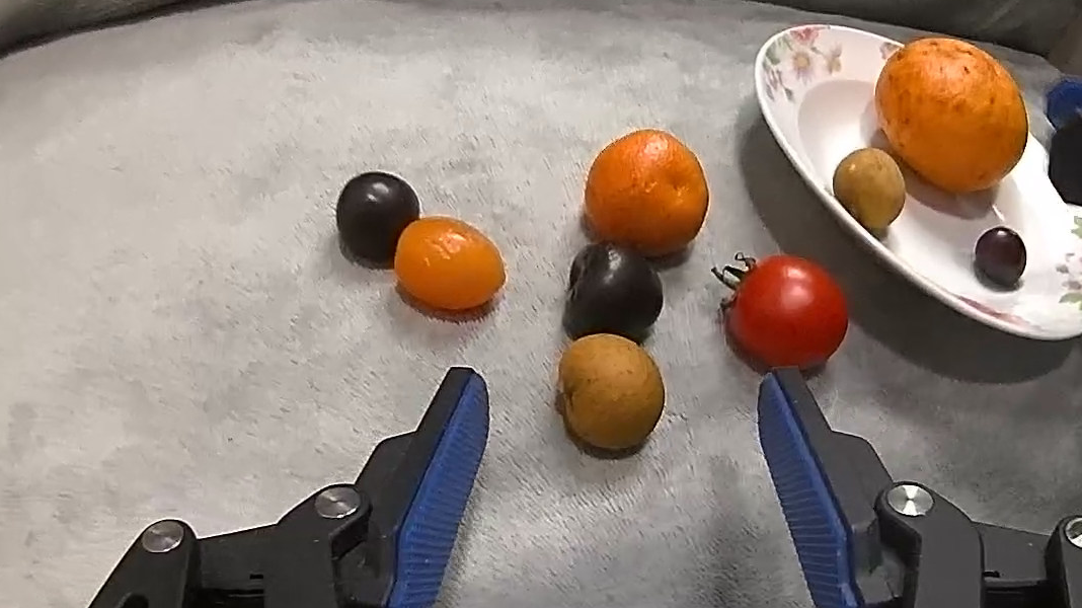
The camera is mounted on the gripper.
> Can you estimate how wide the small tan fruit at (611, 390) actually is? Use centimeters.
I'd say 2.4 centimeters.
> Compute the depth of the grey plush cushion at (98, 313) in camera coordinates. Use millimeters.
Estimated at 123 millimeters.
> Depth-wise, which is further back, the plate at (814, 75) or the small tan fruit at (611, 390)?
It's the plate.
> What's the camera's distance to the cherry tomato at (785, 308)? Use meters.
Approximately 0.161 meters.
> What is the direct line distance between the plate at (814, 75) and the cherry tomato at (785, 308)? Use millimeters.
Roughly 137 millimeters.
